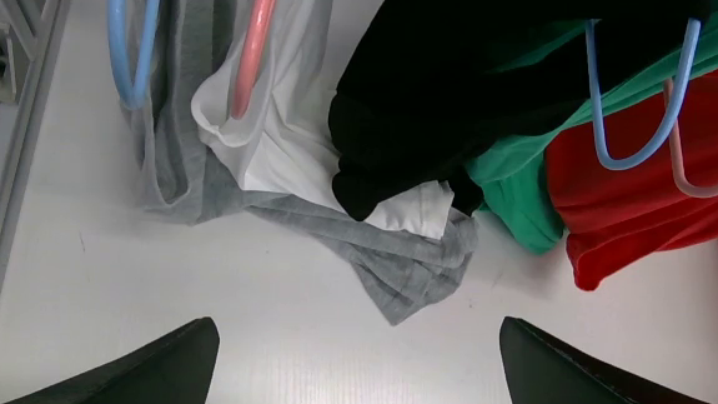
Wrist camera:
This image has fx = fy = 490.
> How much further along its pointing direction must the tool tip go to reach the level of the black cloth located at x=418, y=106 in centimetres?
Approx. 20.1 centimeters
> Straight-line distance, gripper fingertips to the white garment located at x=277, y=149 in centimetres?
Approx. 28.7 centimeters
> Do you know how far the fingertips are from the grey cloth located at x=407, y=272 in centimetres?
Approx. 29.2 centimeters
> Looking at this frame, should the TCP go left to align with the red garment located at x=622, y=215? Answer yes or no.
No
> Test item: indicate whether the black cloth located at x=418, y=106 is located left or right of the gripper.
Right
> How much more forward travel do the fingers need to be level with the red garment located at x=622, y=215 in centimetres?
Approx. 20.1 centimeters
